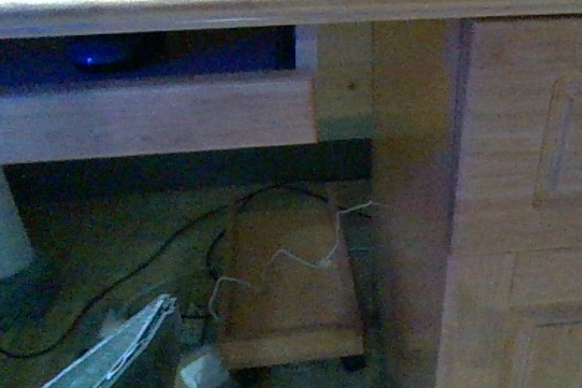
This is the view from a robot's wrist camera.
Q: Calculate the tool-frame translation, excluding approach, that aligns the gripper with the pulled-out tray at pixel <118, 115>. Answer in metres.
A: Move 0.167 m to the left and 0.077 m down.
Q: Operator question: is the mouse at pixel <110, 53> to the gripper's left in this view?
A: yes
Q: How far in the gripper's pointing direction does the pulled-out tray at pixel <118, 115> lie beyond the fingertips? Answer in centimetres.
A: Estimated 26.9 cm.
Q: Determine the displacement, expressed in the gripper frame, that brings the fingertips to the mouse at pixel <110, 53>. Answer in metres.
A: The fingertips will meet the mouse at pixel <110, 53> after a gripper-frame move of 0.171 m to the left, 0.042 m down and 0.286 m forward.
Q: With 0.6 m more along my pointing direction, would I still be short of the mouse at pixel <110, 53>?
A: no
